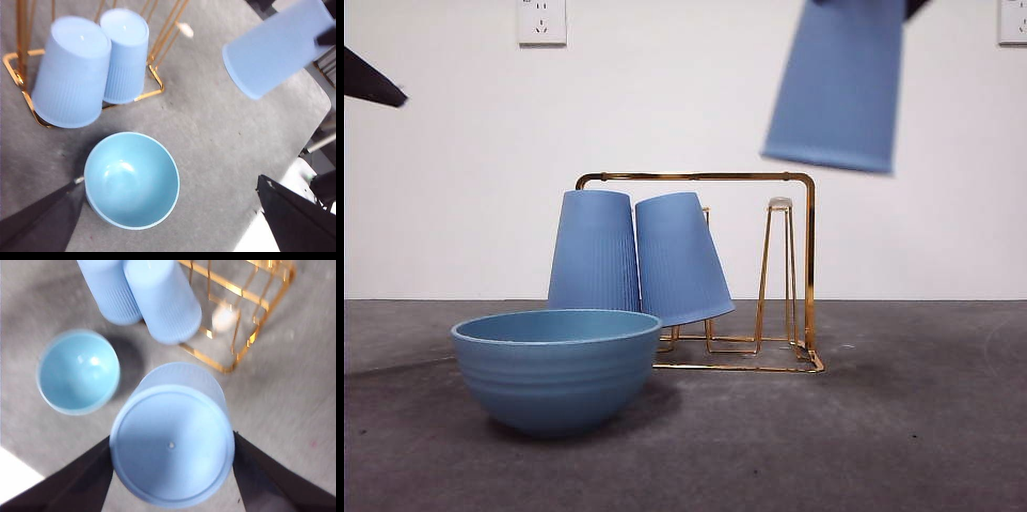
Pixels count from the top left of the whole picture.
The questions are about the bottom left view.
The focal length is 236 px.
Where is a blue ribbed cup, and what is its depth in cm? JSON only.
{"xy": [172, 460], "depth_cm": 10.2}
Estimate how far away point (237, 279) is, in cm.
38.4
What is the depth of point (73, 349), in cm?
36.2
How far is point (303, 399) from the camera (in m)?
0.34
